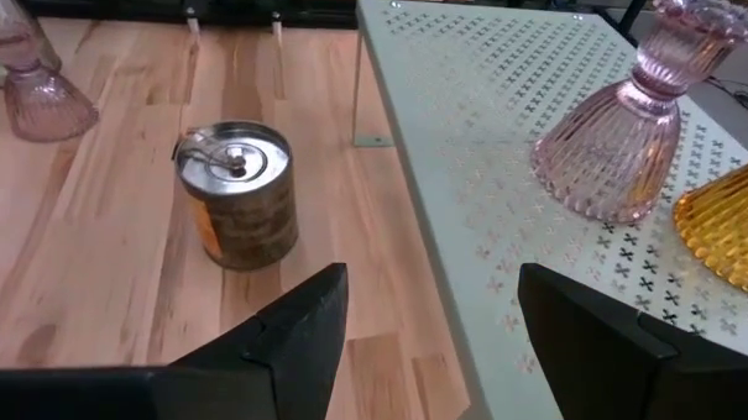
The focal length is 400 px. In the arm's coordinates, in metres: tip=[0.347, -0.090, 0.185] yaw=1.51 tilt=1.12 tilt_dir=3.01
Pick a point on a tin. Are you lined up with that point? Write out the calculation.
Tin: pixel (231, 155)
Spot straight below the gripper: below the picture
Offset right in the picture ≈ -0.115 m
Offset up in the picture ≈ 0.152 m
Picture right, in the arm's axes = (cos(yaw), sin(yaw)) = (cos(1.51), sin(1.51)) = (0.061, 0.998)
Picture up, in the arm's axes = (-sin(yaw), cos(yaw)) = (-0.998, 0.061)
Move = offset right · picture right + offset up · picture up = -0.115 · (0.061, 0.998) + 0.152 · (-0.998, 0.061) = (-0.159, -0.105) m
Goal = tip + move = (0.347, -0.090) + (-0.159, -0.105) = (0.188, -0.195) m
Distance to move = √((-0.159)² + (-0.105)²) = 0.191 m
Lined up (within 0.02 m)? 0.191 ≥ 0.02, so no
